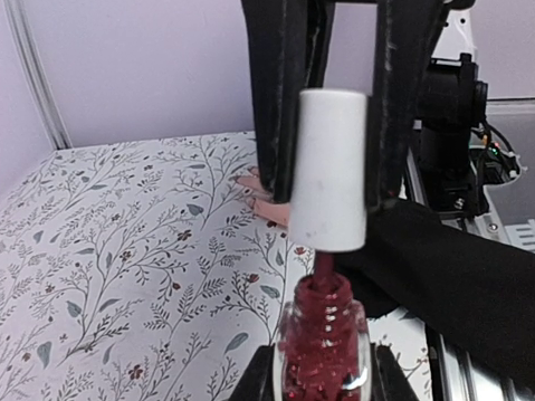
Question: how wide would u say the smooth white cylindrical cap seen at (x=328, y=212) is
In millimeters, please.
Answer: 13 millimetres

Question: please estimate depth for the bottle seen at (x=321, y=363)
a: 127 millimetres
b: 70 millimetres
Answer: b

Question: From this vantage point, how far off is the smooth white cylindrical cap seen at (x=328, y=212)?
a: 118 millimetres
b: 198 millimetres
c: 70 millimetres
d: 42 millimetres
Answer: c

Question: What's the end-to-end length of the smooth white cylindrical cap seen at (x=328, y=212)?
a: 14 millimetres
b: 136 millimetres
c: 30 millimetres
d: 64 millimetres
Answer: c

